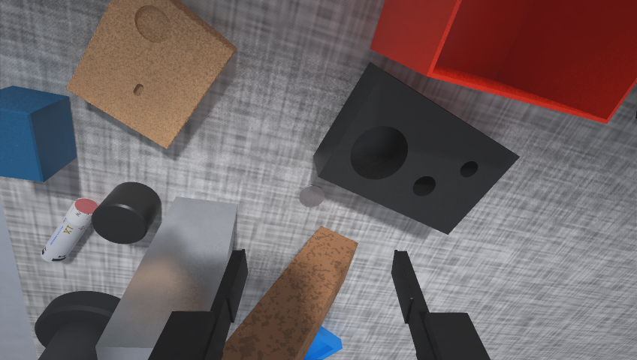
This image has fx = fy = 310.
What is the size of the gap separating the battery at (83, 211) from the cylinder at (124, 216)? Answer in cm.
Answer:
0.8
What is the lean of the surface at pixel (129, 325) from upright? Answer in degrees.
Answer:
0
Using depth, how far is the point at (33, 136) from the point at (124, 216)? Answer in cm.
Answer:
7.4
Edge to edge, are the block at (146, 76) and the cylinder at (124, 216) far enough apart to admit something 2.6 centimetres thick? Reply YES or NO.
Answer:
YES
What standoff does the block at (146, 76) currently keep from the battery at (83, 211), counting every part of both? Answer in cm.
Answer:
9.0
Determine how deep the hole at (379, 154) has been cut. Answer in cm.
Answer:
2.2
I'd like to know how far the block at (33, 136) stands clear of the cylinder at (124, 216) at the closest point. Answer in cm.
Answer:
3.4
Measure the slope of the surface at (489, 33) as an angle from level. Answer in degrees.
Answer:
0
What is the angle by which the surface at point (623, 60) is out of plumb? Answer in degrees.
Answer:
0
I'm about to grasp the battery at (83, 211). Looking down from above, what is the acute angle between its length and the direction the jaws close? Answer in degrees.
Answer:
48
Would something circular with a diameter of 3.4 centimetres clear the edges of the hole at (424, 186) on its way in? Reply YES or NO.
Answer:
NO
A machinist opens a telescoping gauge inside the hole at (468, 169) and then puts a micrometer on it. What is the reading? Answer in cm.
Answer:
1.4
